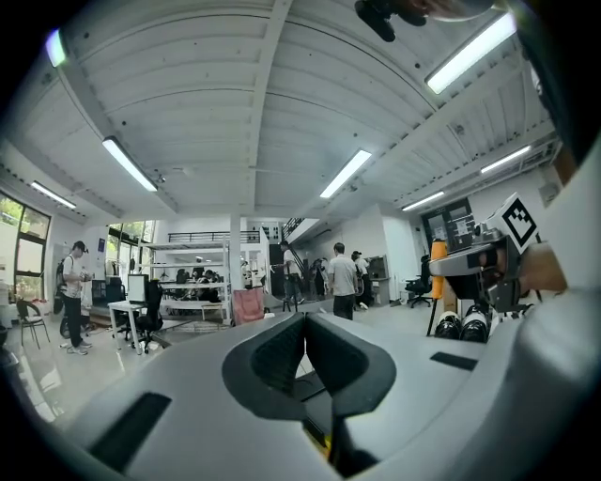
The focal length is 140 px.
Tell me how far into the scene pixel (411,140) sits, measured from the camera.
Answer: 5.2 ft.
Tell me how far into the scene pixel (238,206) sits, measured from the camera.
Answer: 10.6 ft.
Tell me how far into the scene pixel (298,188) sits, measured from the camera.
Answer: 9.6 ft.
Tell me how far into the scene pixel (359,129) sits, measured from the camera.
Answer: 5.0 ft.
